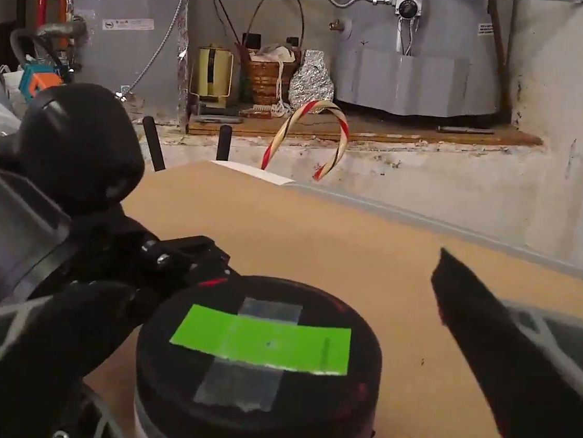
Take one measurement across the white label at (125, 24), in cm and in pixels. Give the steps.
Physical size: about 15.8 cm
Edges: (102, 24), (154, 24)
Size in the image = 154 - 102 = 52 px
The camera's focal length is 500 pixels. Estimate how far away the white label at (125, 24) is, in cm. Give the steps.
Distance = focal length * physical size / size in the image = 500 * 15.8 / 52 = 151.9 cm
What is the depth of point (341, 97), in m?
1.751
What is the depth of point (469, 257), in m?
0.373
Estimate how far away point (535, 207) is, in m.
1.619
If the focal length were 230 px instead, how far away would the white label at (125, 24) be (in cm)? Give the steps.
Distance = focal length * physical size / size in the image = 230 * 15.8 / 52 = 69.9 cm
